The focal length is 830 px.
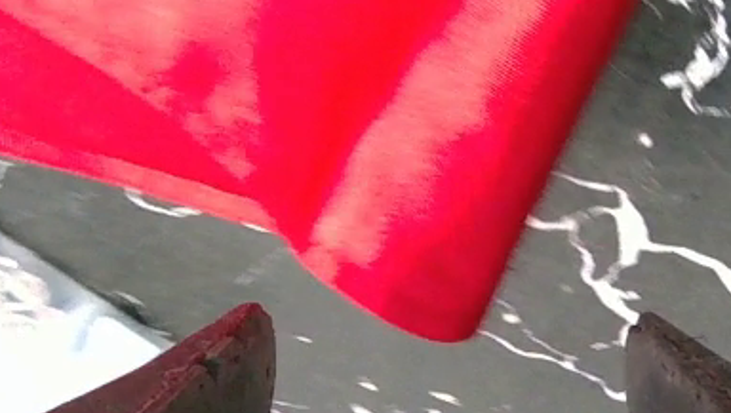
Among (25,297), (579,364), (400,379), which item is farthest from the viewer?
(25,297)

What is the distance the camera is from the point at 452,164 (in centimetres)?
17.9

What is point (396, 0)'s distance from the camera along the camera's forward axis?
0.568 feet

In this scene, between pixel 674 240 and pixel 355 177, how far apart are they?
0.07 m

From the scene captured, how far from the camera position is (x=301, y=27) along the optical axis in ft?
0.61

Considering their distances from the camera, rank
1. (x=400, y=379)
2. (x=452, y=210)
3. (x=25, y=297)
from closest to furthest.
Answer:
(x=452, y=210)
(x=400, y=379)
(x=25, y=297)

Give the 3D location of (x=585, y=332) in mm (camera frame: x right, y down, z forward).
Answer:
(56, 32, 203)

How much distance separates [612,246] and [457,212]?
3.8cm

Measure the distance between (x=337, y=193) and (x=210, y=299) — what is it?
0.230 ft

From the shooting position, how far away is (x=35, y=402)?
0.26 m

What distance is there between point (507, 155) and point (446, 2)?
0.112ft

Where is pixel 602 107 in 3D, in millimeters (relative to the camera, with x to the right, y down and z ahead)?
(51, -21, 172)

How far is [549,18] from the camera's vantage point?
158mm

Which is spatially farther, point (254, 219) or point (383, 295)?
point (254, 219)

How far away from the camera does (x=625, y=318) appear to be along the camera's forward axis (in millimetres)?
197

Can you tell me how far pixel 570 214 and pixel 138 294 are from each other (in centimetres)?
13.6

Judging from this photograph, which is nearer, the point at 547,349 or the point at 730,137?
the point at 730,137

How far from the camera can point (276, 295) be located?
0.773 feet

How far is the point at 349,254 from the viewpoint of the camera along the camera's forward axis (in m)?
0.20

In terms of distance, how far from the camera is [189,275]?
0.24 m

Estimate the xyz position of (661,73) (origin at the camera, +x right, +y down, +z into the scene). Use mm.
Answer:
(61, -27, 164)

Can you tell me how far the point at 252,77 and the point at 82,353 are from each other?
0.380 ft

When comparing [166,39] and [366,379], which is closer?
[166,39]
